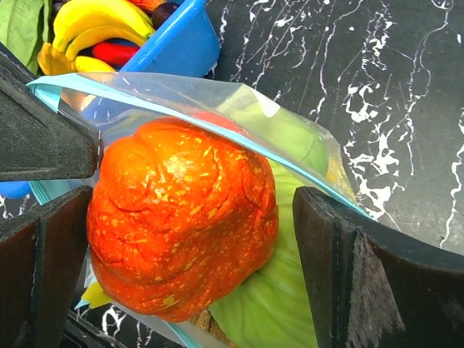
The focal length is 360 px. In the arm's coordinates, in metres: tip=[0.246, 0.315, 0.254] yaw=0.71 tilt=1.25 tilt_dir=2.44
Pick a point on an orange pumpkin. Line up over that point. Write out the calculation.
Orange pumpkin: pixel (185, 211)
Where the gripper would land: (193, 193)
Offset right in the picture: about 0.012 m (measured in the arm's xy plane; from this camera angle, the point appears left of the landing spot)
Offset up in the picture: about -0.013 m
Picture right, in the arm's axes = (cos(yaw), sin(yaw)) = (cos(0.71), sin(0.71)) = (0.758, 0.652)
Picture up, in the arm's axes = (-sin(yaw), cos(yaw)) = (-0.652, 0.758)
Move = offset right * picture right + offset up * picture up = 0.012 * (0.758, 0.652) + (-0.013) * (-0.652, 0.758) = (0.018, -0.002) m
New position = tip + move = (0.246, 0.315) + (0.018, -0.002) = (0.264, 0.313) m
Distance to move = sqrt(0.018^2 + (-0.002)^2) = 0.018 m
Lined up before the move (within 0.02 m)? 0.018 < 0.02, so yes
